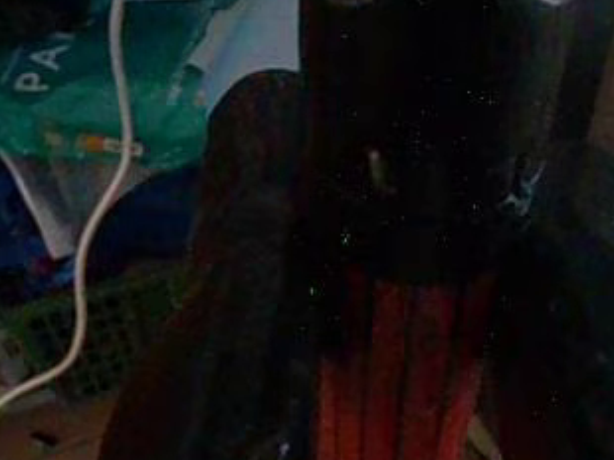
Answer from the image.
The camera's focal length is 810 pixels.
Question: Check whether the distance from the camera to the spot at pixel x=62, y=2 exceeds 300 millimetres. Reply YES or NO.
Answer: YES

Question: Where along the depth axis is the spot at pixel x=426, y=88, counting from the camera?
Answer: 62 millimetres

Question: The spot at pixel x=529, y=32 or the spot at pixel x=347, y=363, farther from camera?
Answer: the spot at pixel x=347, y=363

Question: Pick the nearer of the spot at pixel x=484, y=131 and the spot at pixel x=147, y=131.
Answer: the spot at pixel x=484, y=131

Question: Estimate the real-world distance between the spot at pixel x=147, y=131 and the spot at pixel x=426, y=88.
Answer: 530 millimetres

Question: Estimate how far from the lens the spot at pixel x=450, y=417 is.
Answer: 101 millimetres

